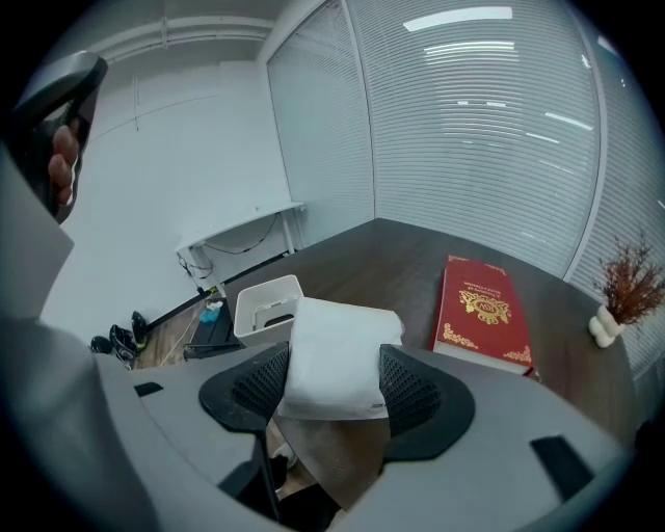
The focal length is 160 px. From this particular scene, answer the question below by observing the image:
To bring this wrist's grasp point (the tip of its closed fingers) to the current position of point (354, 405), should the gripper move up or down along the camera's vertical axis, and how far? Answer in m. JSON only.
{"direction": "down", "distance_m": 0.030}

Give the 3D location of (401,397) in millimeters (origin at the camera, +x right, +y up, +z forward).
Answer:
(35, -67, 63)

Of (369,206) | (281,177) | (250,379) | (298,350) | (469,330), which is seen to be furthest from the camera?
(281,177)

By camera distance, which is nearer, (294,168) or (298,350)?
(298,350)

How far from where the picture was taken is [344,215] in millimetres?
1167

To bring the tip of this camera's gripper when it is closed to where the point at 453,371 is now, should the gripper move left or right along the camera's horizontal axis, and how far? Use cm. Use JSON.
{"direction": "right", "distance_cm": 5.6}

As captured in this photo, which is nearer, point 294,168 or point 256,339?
point 256,339

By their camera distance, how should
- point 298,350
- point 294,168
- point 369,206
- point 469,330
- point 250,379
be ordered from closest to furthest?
1. point 250,379
2. point 298,350
3. point 469,330
4. point 369,206
5. point 294,168

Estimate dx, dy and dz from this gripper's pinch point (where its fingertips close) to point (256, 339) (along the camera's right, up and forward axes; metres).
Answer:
(-0.112, -0.059, 0.110)

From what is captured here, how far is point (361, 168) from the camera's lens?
859 millimetres

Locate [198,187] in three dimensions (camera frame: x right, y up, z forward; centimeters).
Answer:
(-127.1, 75.3, 112.0)

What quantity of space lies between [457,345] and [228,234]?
1805mm

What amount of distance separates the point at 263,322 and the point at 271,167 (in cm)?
166.3

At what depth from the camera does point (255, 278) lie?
1.502 feet

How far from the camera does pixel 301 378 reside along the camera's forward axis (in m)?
0.081

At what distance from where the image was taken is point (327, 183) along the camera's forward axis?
113.1cm

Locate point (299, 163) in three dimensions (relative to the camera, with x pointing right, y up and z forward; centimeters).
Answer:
(-30.3, 93.5, 125.3)

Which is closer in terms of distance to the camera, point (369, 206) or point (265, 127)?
point (369, 206)

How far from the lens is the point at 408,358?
0.221 feet

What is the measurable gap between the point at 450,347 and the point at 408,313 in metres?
0.114

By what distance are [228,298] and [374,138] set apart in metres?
0.987

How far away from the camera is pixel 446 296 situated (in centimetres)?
24.4

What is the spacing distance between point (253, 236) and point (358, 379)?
5.843 feet

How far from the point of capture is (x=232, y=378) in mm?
47

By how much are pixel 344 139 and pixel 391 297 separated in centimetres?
100.6

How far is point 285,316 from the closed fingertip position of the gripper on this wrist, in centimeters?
24.2

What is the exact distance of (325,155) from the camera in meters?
1.000
